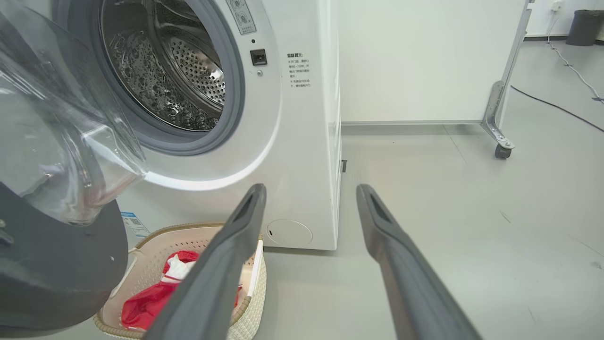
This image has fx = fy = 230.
Roughly how far is the spot at 327,262 from the spot at 314,269 in the actual scene?
about 1.3 inches
What's the range from the camera to the spot at 534,51?
about 69.1 inches
If you measured from the camera, how much farther would the spot at 417,142 be than the spot at 314,269?
about 15.5 inches
